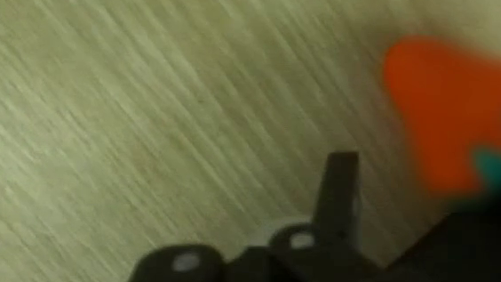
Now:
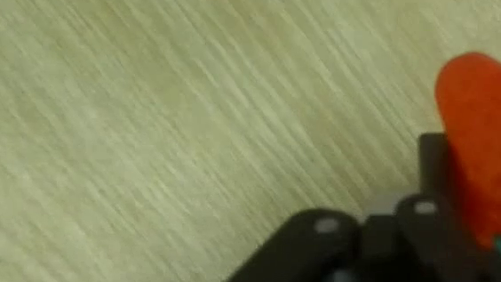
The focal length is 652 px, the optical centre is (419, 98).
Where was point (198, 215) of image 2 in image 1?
[51, 164]
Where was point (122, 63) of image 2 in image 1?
out of view
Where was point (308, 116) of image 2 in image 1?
[197, 47]
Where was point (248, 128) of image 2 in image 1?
[117, 57]
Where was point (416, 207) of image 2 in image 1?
on the gripper
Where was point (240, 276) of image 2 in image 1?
on the gripper
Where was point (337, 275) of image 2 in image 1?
on the gripper
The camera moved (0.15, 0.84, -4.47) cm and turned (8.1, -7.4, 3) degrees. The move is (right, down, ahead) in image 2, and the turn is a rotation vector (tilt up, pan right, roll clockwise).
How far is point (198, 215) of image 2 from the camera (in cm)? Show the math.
Match in image 1: (51, 164)
Lens distortion: small
Corrected for the turn = (51, 164) rotated by (-8.1, 7.4, -3) degrees = (153, 269)
Shift in y = 269 - 215 = 54 px
Pixels from centre = 269 - 98 = 171 px
Depth = (focal length · move down - pixels from centre · move ahead) / shift = (652 · 0.84 - 171 · (-4.47)) / 54 = (547.68 - (-764.37)) / 54 = 1312.05 / 54 = 24.3 cm
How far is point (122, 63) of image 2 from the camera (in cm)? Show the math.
Match in image 1: out of view, so can't triangulate
Depth by eye ≈ 23.4 cm
